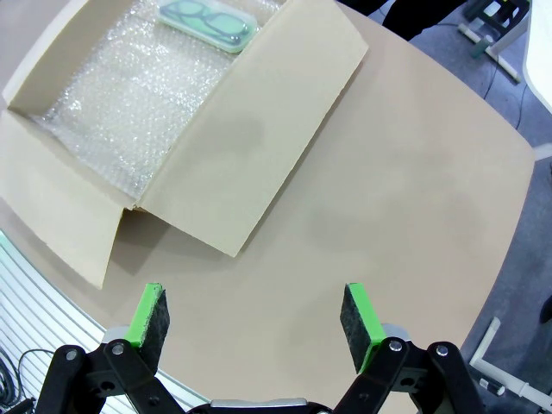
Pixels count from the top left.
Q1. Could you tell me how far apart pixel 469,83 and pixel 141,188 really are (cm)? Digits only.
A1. 158.8

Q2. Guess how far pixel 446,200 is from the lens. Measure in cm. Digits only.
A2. 38.8

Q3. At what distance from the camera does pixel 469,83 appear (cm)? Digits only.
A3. 127.2

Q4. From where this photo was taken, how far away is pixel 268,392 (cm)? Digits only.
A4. 36.2

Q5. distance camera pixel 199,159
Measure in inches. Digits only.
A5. 11.7

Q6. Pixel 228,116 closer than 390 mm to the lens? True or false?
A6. True

